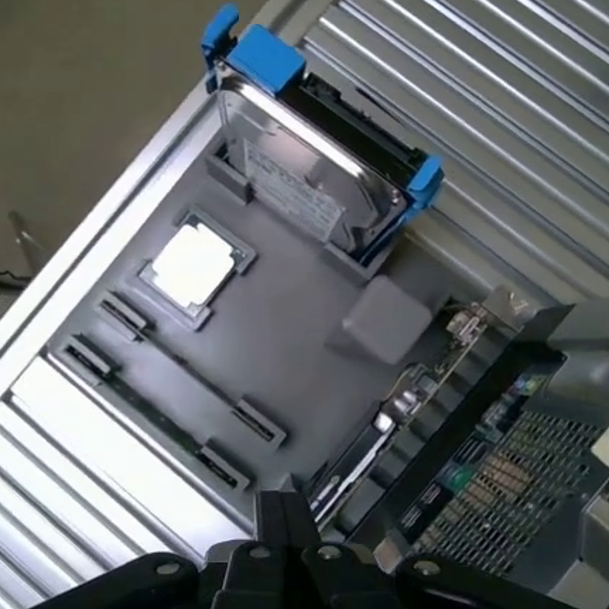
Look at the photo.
Prompt: How wide do my fingers need to spread to hold the blue bracket?
Response: 0.021 meters.

Prompt: What's the distance to the blue bracket from the camera position?
Response: 0.224 meters.

Prompt: What's the distance to the hard drive from the camera position?
Response: 0.284 meters.

Prompt: How far is the blue bracket at (266, 57) to the hard drive at (301, 190)?
Response: 0.076 meters.

Prompt: Work out how far the square silver chip at (192, 266) is from the gray tray at (310, 339).
Response: 0.089 meters.

